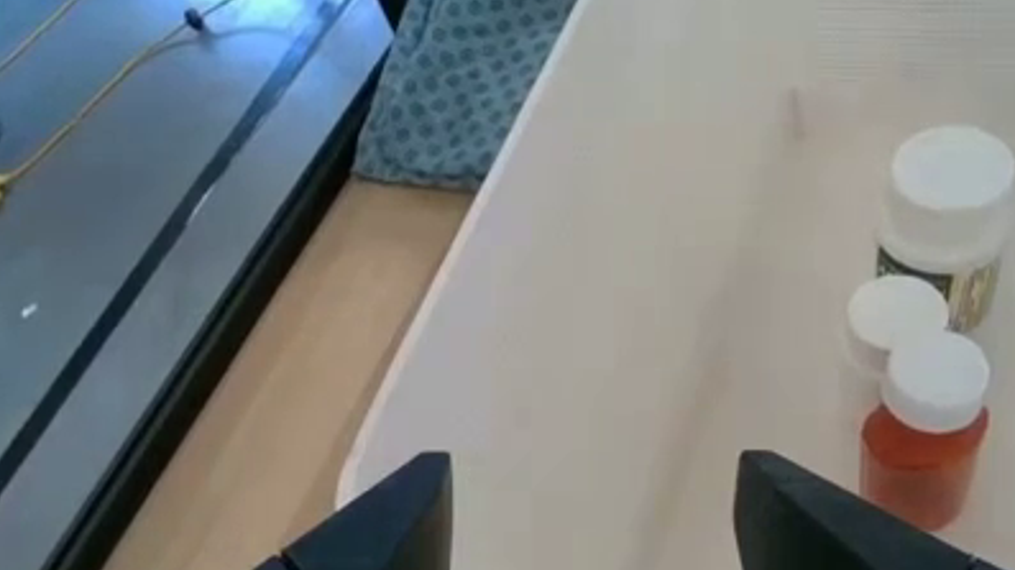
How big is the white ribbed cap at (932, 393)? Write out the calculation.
Real size ~ 3.4 cm
Edges: (923, 431), (948, 332)
Apparent size = sqrt((948 - 923)**2 + (431 - 332)**2) = 102 px
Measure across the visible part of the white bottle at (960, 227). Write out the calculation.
Real size ~ 4.8 cm
Edges: (884, 211), (1007, 237)
Apparent size = sqrt((1007 - 884)**2 + (237 - 211)**2) = 126 px
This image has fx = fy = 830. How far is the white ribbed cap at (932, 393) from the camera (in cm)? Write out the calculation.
Depth = focal length * real size / apparent size = 830 * 3.4 / 102 = 27.7 cm
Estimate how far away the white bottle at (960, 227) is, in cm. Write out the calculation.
Depth = focal length * real size / apparent size = 830 * 4.8 / 126 = 31.6 cm
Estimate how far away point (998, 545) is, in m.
0.325
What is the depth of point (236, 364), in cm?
51.0
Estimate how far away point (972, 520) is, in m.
0.333
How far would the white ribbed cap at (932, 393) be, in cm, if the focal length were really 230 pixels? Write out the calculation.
Depth = focal length * real size / apparent size = 230 * 3.4 / 102 = 7.7 cm
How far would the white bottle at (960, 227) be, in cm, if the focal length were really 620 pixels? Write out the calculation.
Depth = focal length * real size / apparent size = 620 * 4.8 / 126 = 23.6 cm
